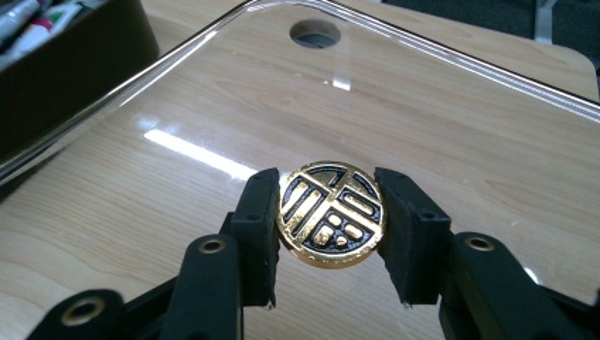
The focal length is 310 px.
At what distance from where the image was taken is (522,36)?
1427 millimetres

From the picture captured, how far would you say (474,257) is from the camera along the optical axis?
0.208ft

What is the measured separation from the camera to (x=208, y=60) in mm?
272

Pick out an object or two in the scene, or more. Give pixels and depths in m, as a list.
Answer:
- round gold-and-black knob (330, 214): 0.088 m

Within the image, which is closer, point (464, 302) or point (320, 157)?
point (464, 302)

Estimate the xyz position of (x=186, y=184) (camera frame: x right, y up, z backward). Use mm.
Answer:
(-75, -10, -203)

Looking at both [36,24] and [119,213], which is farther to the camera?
[36,24]

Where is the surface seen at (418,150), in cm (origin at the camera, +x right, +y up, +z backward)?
(8.6, 1.4, -22.3)

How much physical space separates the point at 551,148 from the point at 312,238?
0.237 metres

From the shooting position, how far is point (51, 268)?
171 millimetres

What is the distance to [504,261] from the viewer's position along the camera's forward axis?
0.203 feet

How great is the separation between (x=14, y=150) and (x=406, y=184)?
0.763ft

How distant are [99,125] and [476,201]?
273 millimetres

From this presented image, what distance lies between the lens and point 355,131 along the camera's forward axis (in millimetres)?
232

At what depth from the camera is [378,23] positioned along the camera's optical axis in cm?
31.0

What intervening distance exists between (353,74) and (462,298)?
230 mm

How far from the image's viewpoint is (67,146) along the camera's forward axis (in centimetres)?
21.8
